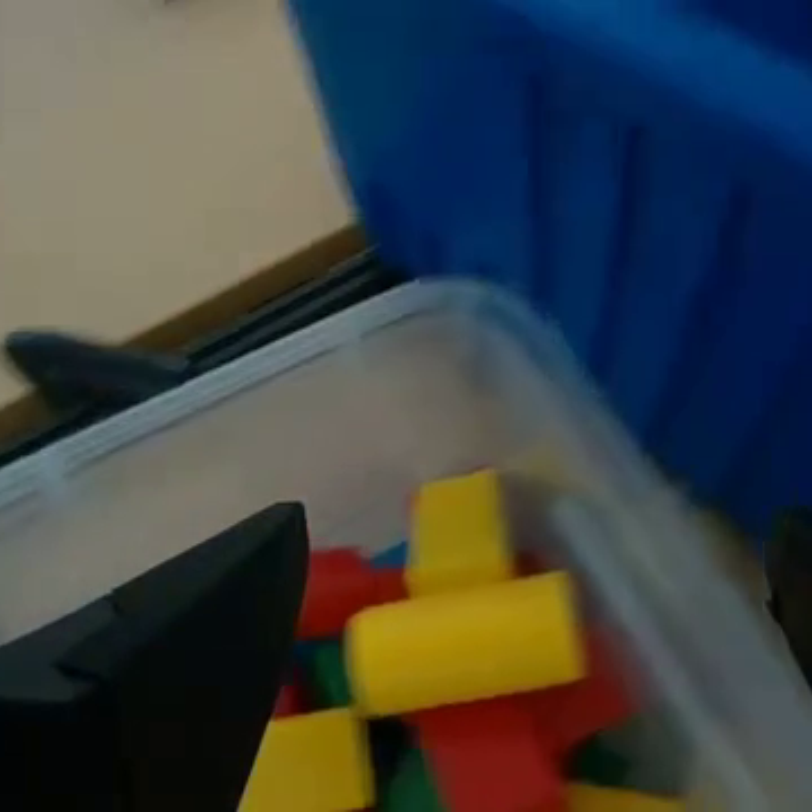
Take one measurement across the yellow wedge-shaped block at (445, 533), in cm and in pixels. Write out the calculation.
Actual span ~ 2.9 cm
Edges: (412, 540), (503, 523)
Apparent span = sqrt((503 - 412)**2 + (540 - 523)**2) = 93 px
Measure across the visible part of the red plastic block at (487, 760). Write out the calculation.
Actual span ~ 3.1 cm
Edges: (432, 769), (546, 751)
Apparent span = sqrt((546 - 432)**2 + (769 - 751)**2) = 115 px
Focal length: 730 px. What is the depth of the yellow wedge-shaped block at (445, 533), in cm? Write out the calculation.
Distance from the camera = focal length * actual span / apparent span = 730 * 2.9 / 93 = 22.8 cm
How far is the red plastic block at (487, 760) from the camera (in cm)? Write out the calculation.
Distance from the camera = focal length * actual span / apparent span = 730 * 3.1 / 115 = 19.7 cm
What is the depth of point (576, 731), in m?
0.21
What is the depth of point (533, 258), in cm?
25.6
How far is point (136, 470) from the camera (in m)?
0.20
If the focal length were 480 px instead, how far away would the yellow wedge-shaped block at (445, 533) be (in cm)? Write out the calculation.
Distance from the camera = focal length * actual span / apparent span = 480 * 2.9 / 93 = 15.0 cm
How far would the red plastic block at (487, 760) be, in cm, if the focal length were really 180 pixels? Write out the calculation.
Distance from the camera = focal length * actual span / apparent span = 180 * 3.1 / 115 = 4.9 cm
